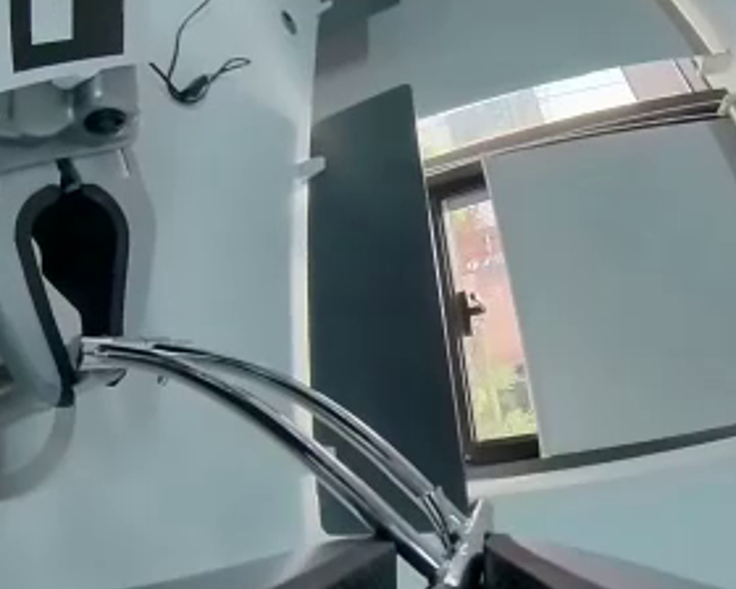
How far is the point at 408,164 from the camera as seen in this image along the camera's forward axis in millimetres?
692

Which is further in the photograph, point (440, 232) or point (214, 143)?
point (440, 232)

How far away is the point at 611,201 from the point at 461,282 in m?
0.41

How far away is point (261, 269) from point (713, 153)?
0.97 meters

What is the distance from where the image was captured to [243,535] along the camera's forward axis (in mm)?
455

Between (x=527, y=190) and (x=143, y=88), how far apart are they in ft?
2.46

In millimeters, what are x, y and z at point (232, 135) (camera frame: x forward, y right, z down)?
(656, -229, -266)

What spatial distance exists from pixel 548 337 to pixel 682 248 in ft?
1.12

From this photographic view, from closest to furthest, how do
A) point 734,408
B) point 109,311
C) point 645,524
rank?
point 109,311 → point 645,524 → point 734,408

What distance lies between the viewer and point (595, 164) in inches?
31.21

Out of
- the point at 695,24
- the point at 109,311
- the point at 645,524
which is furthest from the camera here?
the point at 695,24

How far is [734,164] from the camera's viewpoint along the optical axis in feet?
2.09

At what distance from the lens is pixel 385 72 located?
1.11m

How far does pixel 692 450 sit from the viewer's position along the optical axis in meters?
0.54

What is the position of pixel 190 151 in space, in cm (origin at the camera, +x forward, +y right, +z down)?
(56.4, -25.9, -20.8)

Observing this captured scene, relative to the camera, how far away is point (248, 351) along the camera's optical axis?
57.7 centimetres

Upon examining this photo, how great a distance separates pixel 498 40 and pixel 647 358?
91.1cm

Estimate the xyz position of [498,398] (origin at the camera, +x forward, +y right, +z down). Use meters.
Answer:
(0.857, 0.297, 0.238)

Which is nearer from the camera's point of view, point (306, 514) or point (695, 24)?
point (306, 514)

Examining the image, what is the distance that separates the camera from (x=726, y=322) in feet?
1.86

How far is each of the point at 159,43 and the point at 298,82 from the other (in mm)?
408

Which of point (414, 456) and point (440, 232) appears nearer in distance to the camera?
point (414, 456)

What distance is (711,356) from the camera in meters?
0.57
